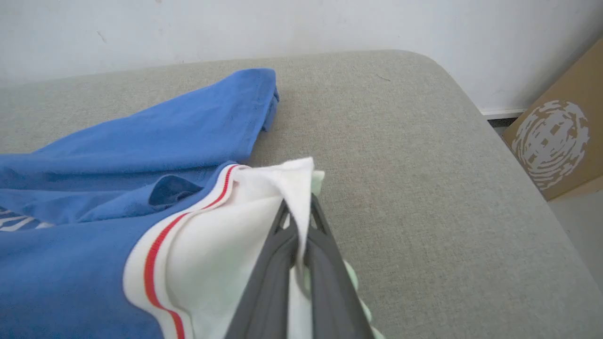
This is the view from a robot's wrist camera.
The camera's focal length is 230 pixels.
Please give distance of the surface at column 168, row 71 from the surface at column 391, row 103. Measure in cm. 31.3
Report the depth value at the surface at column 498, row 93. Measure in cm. 62.2
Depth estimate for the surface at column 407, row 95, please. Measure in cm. 29.9
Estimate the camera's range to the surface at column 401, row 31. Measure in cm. 45.0
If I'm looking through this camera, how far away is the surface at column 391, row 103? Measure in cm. 28.8
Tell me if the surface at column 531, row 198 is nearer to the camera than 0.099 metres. no
